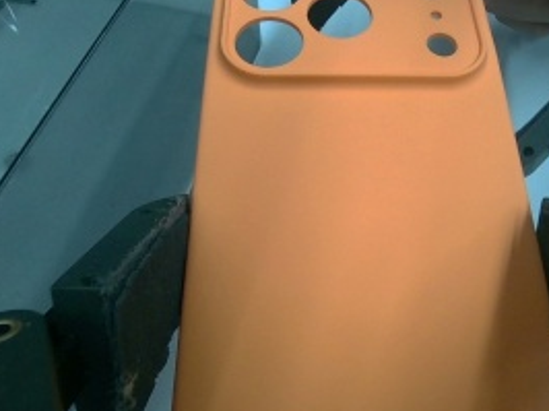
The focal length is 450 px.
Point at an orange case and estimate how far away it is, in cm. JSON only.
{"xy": [368, 333], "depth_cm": 8.1}
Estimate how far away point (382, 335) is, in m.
0.08
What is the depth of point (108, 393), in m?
0.06
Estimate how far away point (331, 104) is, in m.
0.10
